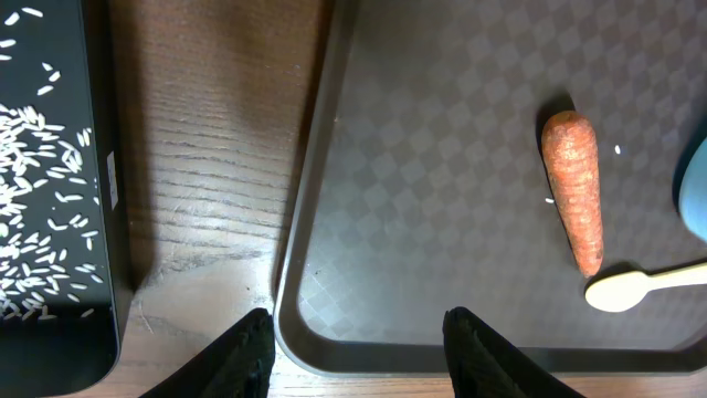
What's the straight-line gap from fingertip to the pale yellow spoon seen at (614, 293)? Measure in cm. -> 26 centimetres
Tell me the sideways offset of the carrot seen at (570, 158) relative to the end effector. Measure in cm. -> right 12 centimetres
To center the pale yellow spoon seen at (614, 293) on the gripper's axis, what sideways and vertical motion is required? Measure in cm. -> right 19 centimetres / down 11 centimetres
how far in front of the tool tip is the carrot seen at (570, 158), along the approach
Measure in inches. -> 4 inches
